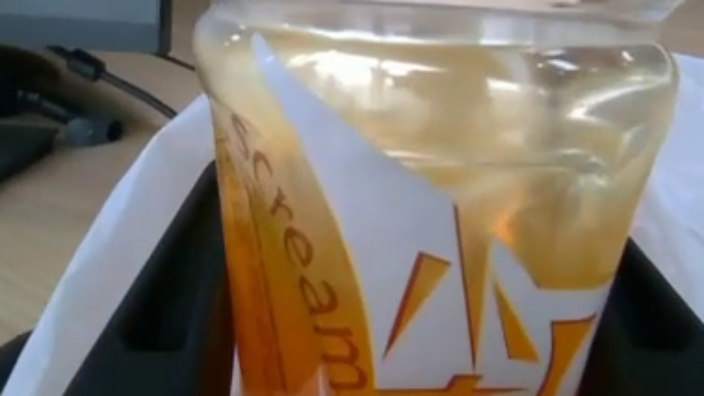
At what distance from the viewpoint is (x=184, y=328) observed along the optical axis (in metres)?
0.085

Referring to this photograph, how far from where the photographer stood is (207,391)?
0.080 m

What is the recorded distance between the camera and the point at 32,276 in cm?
31.7

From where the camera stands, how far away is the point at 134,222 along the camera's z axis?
0.138 metres

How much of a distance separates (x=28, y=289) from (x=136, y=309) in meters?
0.260

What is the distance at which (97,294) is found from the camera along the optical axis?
126 mm

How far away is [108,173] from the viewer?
1.432 ft

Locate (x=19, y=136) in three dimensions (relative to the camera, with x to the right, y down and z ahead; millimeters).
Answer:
(-255, -47, 460)

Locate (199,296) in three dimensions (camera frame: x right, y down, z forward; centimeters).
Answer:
(-2.2, 1.4, 8.8)

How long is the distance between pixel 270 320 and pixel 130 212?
68 mm

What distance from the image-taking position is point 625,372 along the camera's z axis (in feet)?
0.260

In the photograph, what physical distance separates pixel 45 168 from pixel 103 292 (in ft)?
1.178

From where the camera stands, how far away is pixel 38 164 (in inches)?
17.57

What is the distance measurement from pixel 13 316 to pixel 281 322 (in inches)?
10.05

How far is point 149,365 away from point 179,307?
13 millimetres

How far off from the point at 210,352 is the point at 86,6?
0.997 ft

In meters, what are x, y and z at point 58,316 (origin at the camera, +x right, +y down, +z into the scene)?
(-0.058, 0.024, 0.119)

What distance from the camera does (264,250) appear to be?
8.1cm
